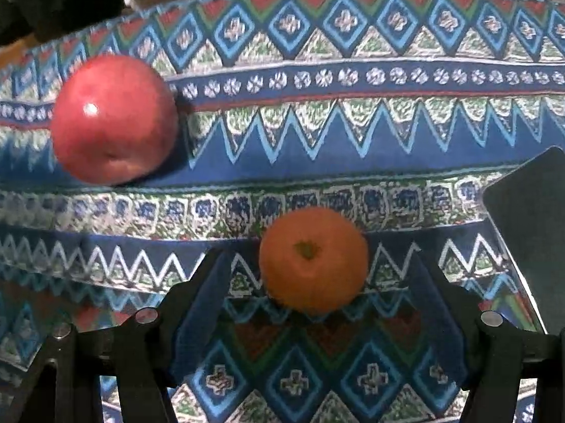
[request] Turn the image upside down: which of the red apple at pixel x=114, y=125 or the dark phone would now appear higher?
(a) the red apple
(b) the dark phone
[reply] b
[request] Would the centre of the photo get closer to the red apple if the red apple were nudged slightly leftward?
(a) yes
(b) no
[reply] b
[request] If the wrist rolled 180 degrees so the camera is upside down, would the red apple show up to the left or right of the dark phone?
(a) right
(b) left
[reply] a
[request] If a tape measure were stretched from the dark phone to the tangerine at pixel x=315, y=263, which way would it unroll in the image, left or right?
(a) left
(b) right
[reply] a
